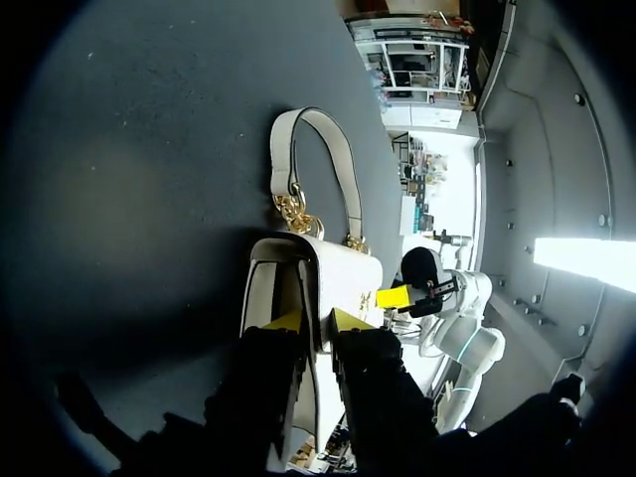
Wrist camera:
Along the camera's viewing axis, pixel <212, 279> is 9.0 centimeters out.
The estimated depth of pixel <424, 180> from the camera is 500.4 centimeters.
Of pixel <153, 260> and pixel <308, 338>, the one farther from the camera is pixel <308, 338>.
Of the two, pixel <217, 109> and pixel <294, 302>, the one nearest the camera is pixel <217, 109>.
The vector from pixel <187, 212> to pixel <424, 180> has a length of 592.5 centimeters.
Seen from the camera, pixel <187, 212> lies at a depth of 7.4 centimeters.
